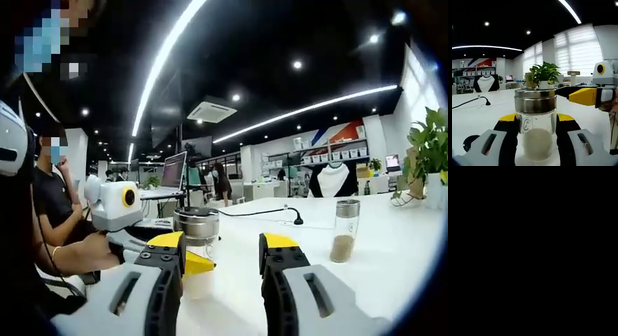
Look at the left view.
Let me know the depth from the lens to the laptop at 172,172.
0.93 m.

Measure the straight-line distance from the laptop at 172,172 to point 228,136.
4.47 m.

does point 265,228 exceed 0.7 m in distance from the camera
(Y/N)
N.

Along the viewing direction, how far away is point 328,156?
3.87 m.

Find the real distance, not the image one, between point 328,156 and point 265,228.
4.73 m.

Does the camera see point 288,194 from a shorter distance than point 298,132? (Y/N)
Y.

